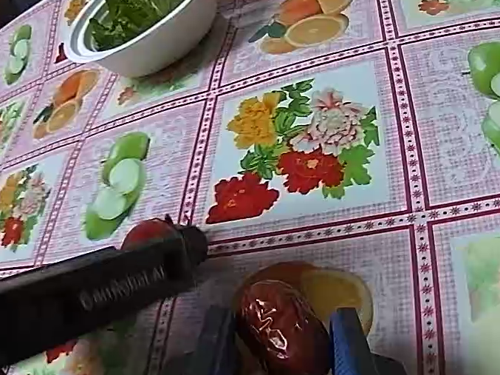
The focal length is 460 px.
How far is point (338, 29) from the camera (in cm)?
29.2
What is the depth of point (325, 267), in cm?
19.5
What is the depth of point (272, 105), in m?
0.271
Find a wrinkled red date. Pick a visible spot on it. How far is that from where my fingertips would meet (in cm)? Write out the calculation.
Where the fingertips would meet: pixel (282, 328), depth: about 12.9 cm
Wrinkled red date: pixel (281, 329), depth: about 11.4 cm
Forward = object depth - fingertip depth = 11.4 - 12.9 = -1.5 cm
Right of the fingertips: about -0.1 cm
Down from the fingertips: about -0.4 cm
Total distance = sqrt(forward^2 + right^2 + down^2) = sqrt((-1.5)^2 + (-0.1)^2 + (-0.4)^2) = 1.6 cm
